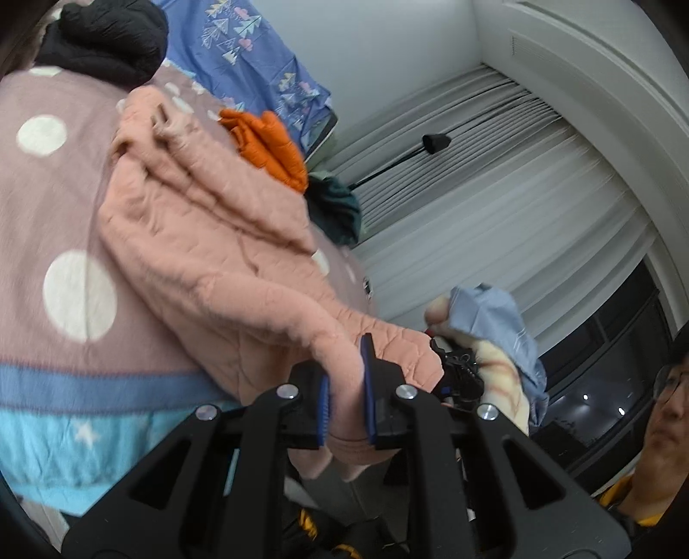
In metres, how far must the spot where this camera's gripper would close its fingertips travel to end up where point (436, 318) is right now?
0.774

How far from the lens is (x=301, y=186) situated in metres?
0.668

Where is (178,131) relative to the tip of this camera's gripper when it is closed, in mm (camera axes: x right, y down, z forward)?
(-194, -200, 101)

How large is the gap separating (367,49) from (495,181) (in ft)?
3.924

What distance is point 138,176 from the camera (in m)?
0.184

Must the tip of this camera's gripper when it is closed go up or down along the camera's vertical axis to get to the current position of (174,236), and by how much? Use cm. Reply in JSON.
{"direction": "up", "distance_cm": 7.1}

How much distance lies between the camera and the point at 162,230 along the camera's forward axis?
208mm

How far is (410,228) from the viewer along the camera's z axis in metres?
1.510

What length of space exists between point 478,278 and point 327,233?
36.27 inches

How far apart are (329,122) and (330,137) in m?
0.134

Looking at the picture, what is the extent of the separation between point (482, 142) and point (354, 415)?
183.3cm

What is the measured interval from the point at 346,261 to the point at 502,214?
105.8 cm

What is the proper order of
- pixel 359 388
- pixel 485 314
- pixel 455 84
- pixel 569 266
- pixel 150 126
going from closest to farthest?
pixel 359 388 → pixel 150 126 → pixel 485 314 → pixel 569 266 → pixel 455 84

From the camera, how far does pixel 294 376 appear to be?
0.090 metres

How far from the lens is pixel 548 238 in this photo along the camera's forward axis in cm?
117.6

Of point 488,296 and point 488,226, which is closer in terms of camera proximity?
point 488,296

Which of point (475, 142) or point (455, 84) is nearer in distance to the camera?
point (475, 142)

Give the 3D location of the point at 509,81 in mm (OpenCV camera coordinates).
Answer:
(1352, -1573, 1419)

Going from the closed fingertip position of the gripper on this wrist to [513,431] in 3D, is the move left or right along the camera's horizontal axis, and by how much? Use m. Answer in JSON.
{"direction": "right", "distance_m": 0.049}

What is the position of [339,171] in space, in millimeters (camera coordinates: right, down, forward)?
(-32, -726, 1801)

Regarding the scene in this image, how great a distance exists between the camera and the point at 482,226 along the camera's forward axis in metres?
1.345

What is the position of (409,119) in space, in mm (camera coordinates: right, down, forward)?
(479, -1139, 1681)

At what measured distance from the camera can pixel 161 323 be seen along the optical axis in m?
0.166

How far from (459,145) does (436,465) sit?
1817 mm

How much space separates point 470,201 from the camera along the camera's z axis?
140.0 centimetres

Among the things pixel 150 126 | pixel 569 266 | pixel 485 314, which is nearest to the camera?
pixel 150 126

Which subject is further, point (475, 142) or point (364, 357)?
point (475, 142)
